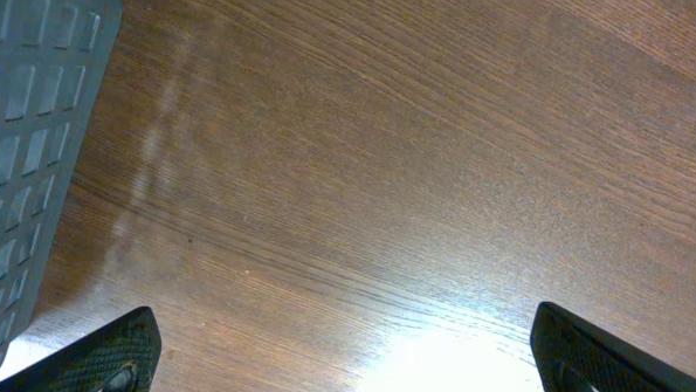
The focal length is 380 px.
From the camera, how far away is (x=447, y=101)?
0.280 meters

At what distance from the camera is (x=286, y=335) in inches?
12.97

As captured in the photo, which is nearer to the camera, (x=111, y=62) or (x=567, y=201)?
(x=111, y=62)

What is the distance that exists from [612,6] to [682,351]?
0.311m

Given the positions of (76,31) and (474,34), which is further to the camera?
(474,34)

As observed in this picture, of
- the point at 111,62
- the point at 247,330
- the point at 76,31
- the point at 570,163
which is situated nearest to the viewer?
the point at 76,31

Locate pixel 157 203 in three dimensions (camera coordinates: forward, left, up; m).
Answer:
(0.294, 0.148, -0.005)

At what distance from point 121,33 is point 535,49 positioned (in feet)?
0.963

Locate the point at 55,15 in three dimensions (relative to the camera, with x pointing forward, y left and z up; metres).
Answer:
(0.179, 0.140, 0.086)

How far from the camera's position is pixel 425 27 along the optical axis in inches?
10.46

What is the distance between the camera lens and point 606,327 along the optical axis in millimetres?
336

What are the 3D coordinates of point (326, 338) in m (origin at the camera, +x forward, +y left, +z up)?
(0.332, 0.018, -0.124)

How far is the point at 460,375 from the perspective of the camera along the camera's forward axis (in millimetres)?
345

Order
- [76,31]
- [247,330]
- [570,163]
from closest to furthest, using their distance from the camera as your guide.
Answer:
[76,31] < [570,163] < [247,330]

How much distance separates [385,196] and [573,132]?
152 millimetres

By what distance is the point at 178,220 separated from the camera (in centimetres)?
29.9

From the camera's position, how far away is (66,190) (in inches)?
10.99

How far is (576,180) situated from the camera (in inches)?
11.76

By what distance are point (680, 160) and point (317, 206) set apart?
0.948ft

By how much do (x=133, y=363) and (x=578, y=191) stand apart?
1.050 feet

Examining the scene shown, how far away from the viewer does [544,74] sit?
0.276 meters

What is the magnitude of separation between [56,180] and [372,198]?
0.716ft

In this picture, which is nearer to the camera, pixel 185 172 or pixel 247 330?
pixel 185 172
